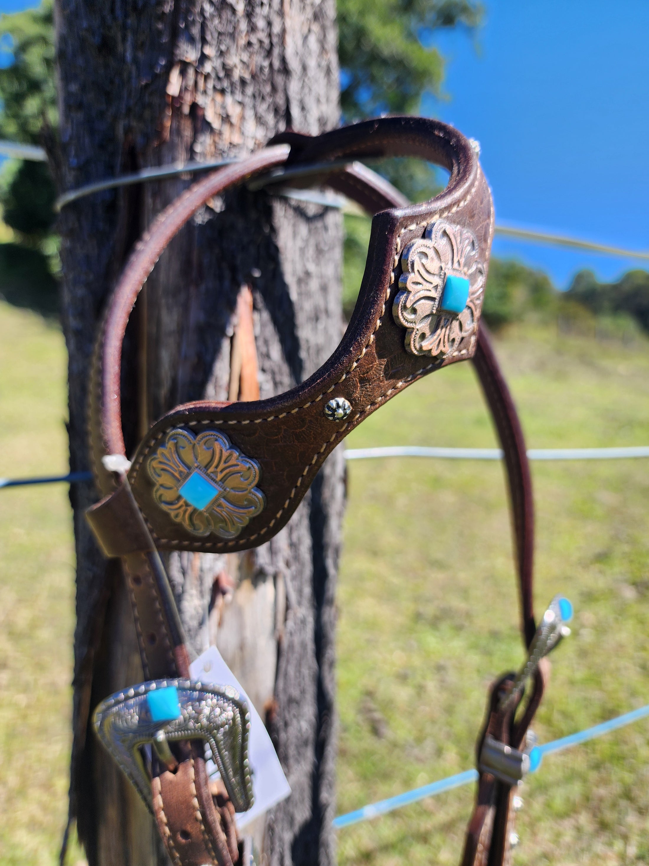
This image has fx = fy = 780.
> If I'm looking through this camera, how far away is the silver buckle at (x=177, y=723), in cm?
23.5 centimetres
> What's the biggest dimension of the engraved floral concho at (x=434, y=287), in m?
0.040 metres
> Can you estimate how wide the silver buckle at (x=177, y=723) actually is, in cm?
4.7 centimetres
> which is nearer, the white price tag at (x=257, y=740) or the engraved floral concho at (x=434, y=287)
The engraved floral concho
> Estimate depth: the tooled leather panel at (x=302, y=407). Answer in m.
0.233 metres
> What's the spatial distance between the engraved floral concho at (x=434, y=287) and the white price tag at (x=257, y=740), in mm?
174 millimetres
